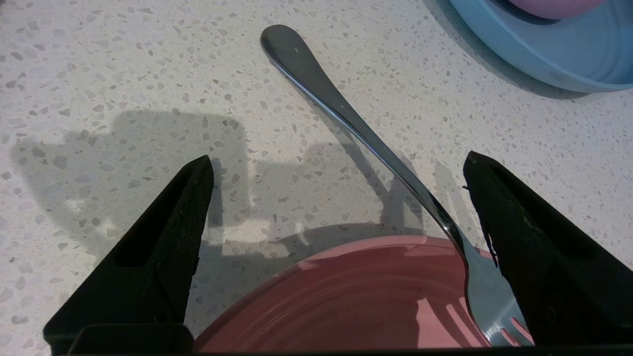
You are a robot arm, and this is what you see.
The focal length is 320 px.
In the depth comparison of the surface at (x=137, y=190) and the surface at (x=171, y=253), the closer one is the surface at (x=171, y=253).
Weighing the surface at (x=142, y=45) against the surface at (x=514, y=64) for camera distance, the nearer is the surface at (x=142, y=45).
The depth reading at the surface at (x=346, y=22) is 17.0 centimetres.
